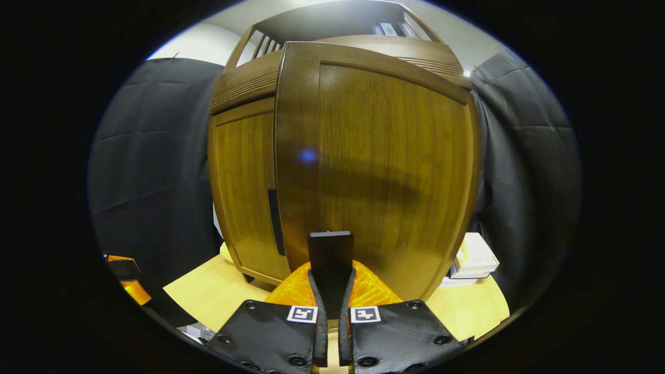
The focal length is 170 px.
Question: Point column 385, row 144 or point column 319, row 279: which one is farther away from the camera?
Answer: For point column 385, row 144 versus point column 319, row 279, the deeper object is point column 385, row 144.

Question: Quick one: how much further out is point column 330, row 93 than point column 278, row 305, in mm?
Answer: Relative to the camera, point column 330, row 93 is deeper than point column 278, row 305 by 72 mm.

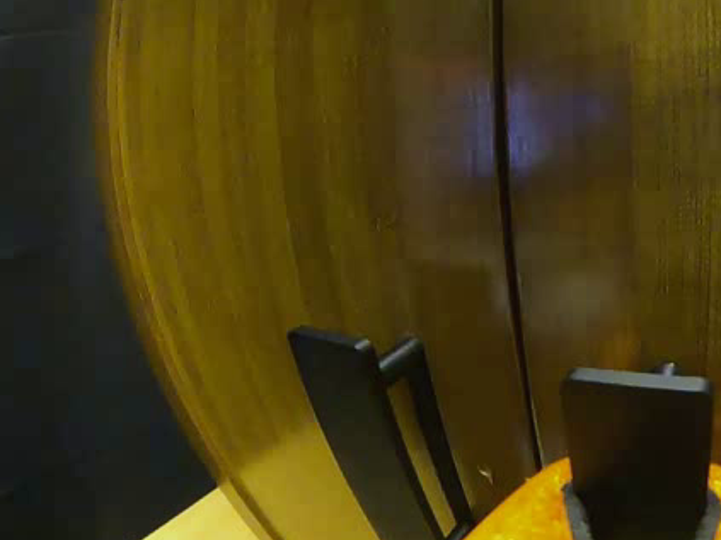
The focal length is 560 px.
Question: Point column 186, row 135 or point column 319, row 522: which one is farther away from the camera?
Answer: For point column 186, row 135 versus point column 319, row 522, the deeper object is point column 319, row 522.

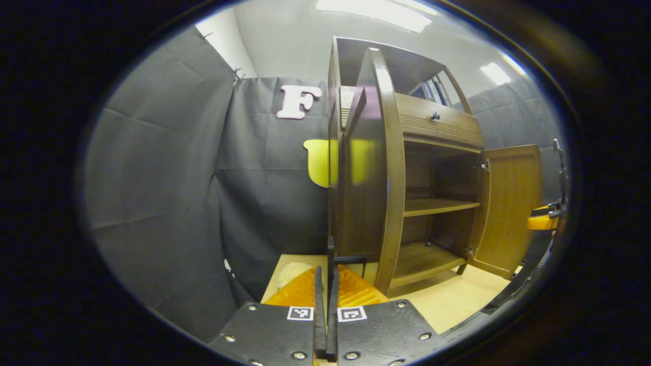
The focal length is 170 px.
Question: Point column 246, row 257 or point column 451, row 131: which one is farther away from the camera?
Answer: For point column 246, row 257 versus point column 451, row 131, the deeper object is point column 246, row 257.

